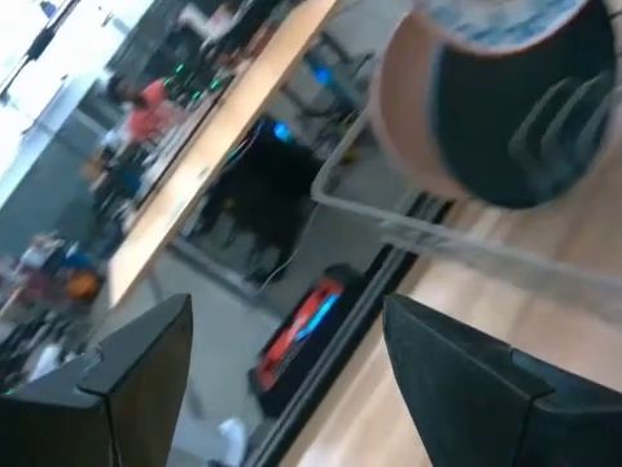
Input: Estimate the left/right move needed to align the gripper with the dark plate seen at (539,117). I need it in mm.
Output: Estimate: 233 mm to the right.
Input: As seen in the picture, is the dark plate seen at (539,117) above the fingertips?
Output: Yes.
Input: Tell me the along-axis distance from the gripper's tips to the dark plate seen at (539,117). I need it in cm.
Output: The dark plate seen at (539,117) is 26.9 cm ahead.
